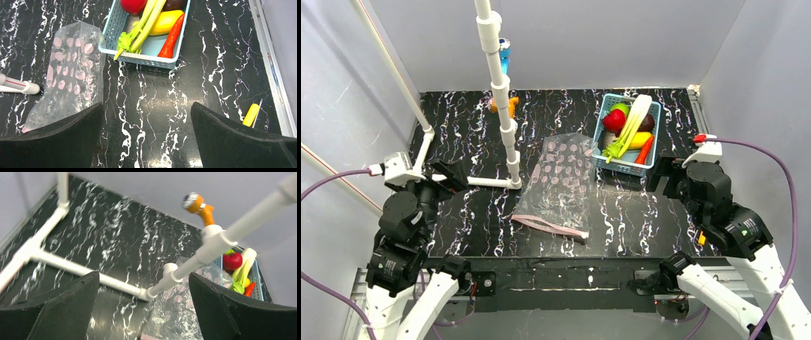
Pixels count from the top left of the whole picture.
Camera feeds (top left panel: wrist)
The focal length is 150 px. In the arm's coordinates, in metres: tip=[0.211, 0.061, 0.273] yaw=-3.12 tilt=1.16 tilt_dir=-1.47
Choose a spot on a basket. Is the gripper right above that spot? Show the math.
Basket: pixel (140, 57)
Going straight down, the gripper lands at: (164, 120)
Error right in the picture ≈ -0.048 m
Error up in the picture ≈ 0.143 m
Picture right, in the arm's axes = (cos(yaw), sin(yaw)) = (cos(-3.12), sin(-3.12)) = (-1.000, -0.022)
Picture up, in the arm's axes = (-sin(yaw), cos(yaw)) = (0.022, -1.000)
Move = error right × picture right + error up × picture up = -0.048 × (-1.000, -0.022) + 0.143 × (0.022, -1.000) = (0.051, -0.142) m
Goal = tip + move = (0.211, 0.061) + (0.051, -0.142) = (0.262, -0.081) m
Distance to move = √(0.051² + (-0.142)²) = 0.151 m
Lined up (within 0.02 m)? 0.151 ≥ 0.02, so no
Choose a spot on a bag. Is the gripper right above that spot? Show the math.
Bag: pixel (70, 80)
Going straight down, the gripper lands at: (164, 120)
Error right in the picture ≈ -0.244 m
Error up in the picture ≈ 0.103 m
Picture right, in the arm's axes = (cos(yaw), sin(yaw)) = (cos(-3.12), sin(-3.12)) = (-1.000, -0.022)
Picture up, in the arm's axes = (-sin(yaw), cos(yaw)) = (0.022, -1.000)
Move = error right × picture right + error up × picture up = -0.244 × (-1.000, -0.022) + 0.103 × (0.022, -1.000) = (0.246, -0.098) m
Goal = tip + move = (0.211, 0.061) + (0.246, -0.098) = (0.457, -0.037) m
Distance to move = √(0.246² + (-0.098)²) = 0.265 m
Lined up (within 0.02 m)? 0.265 ≥ 0.02, so no
